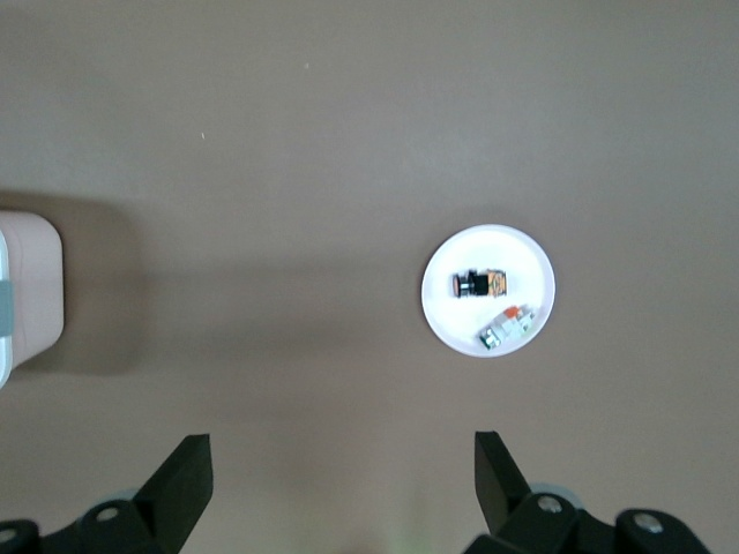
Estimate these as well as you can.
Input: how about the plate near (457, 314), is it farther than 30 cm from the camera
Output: Yes.
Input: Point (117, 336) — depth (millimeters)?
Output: The depth is 651 mm.
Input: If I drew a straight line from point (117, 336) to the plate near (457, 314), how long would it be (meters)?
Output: About 0.497 m apart.
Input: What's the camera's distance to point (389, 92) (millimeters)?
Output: 593 mm, roughly.
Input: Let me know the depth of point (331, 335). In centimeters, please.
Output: Looks like 64.8 cm.
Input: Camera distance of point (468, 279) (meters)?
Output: Close to 0.612 m.
